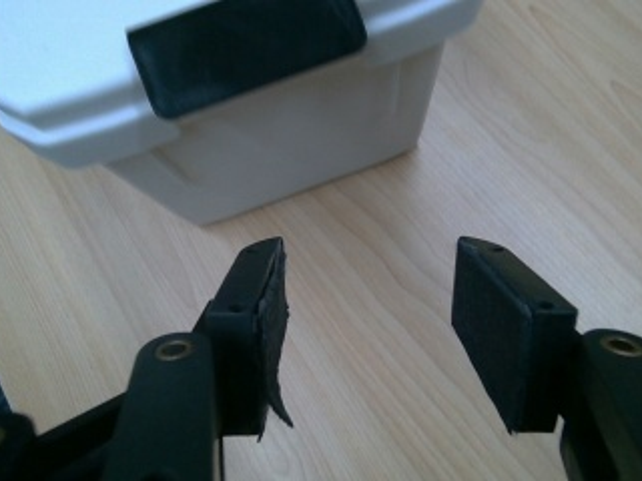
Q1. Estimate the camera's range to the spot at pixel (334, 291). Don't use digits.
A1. two hundred fifty-five millimetres

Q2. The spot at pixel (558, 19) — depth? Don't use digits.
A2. two hundred eighty-six millimetres

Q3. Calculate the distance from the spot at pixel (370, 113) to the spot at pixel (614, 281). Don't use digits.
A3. one hundred sixty-seven millimetres

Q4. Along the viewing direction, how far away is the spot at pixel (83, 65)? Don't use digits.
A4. one hundred thirty-seven millimetres

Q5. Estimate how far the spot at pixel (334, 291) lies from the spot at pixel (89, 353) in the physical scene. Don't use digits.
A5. one hundred fifty-one millimetres

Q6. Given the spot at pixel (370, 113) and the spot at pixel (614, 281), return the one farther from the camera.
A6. the spot at pixel (614, 281)

